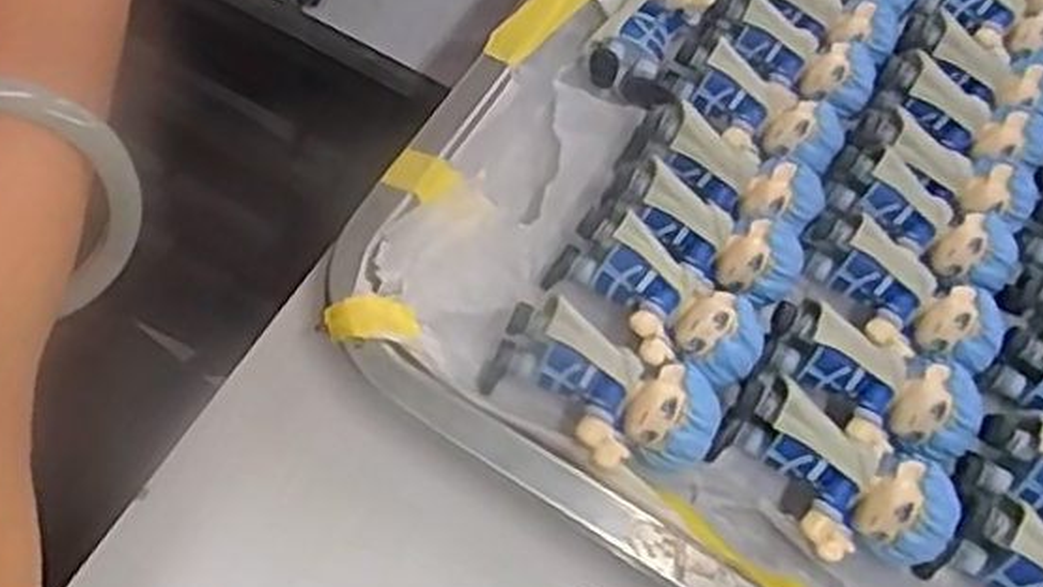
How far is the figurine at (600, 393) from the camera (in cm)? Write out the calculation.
Edges: (501, 339), (709, 450)
True size ~ 6.4 cm
Size in the image = sqrt((709 - 501)**2 + (450 - 339)**2) = 236 px
Focal length ~ 1040 px
Depth = focal length * true size / size in the image = 1040 * 6.4 / 236 = 28.2 cm
